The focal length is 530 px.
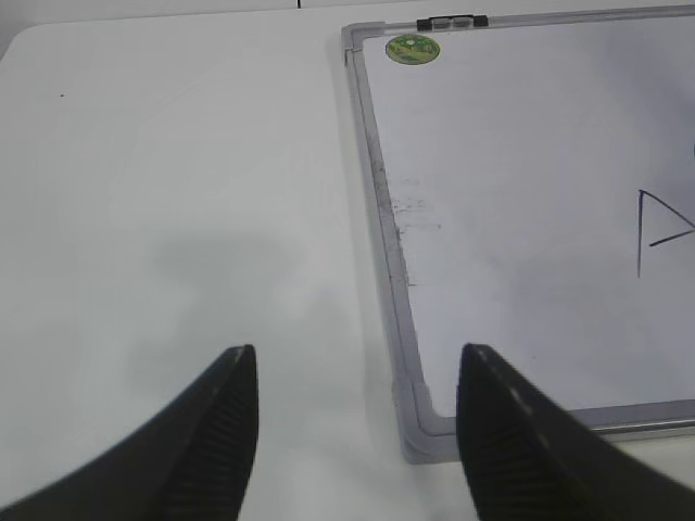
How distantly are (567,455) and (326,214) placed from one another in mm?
347

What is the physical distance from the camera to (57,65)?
55.3 centimetres

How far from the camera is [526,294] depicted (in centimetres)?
35.4

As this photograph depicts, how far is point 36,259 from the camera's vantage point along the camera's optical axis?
1.288ft

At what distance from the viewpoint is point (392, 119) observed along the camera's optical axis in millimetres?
472

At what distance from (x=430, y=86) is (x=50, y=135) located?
1.140ft

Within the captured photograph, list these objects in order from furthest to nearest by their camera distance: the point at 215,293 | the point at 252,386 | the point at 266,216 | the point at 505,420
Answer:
the point at 266,216
the point at 215,293
the point at 252,386
the point at 505,420

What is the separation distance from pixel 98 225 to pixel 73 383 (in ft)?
0.433

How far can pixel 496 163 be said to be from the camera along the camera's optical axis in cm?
43.4

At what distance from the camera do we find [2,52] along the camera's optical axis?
0.588 metres

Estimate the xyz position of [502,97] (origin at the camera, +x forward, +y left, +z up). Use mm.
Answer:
(488, -140, 132)

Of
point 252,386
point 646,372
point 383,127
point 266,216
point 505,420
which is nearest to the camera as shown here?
point 505,420

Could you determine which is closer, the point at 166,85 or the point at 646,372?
the point at 646,372

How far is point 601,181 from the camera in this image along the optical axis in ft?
1.371

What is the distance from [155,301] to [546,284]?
0.265m

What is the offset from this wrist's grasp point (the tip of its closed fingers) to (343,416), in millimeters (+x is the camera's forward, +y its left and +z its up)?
(191, 5, -69)

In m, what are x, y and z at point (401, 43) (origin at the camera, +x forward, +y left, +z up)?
(0.548, -0.055, 0.203)

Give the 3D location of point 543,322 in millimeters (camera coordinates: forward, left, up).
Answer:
(340, -124, -51)

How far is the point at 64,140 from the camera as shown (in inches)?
18.81

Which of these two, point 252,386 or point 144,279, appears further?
point 144,279

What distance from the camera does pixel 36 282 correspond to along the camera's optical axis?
1.246ft

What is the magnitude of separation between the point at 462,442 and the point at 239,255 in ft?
0.976

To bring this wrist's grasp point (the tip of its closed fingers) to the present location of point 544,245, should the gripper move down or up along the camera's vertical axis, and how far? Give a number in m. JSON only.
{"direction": "up", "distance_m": 0.029}

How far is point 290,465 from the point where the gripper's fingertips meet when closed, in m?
0.200

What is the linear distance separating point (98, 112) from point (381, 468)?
16.09 inches

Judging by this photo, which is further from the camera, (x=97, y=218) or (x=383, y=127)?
(x=383, y=127)

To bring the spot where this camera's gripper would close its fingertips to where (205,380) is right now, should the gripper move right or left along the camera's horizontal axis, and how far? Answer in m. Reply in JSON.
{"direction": "left", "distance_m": 0.028}
